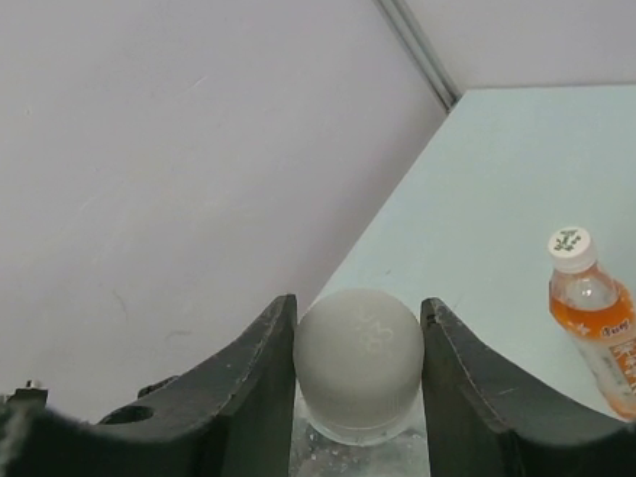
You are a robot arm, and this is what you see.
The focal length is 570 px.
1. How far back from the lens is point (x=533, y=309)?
0.617 m.
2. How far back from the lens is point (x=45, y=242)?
0.704 m.
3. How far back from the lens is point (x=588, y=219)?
0.646 m.
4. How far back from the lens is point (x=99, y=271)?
0.745 m.
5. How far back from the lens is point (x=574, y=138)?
0.743 m.
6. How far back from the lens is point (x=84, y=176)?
0.716 m.
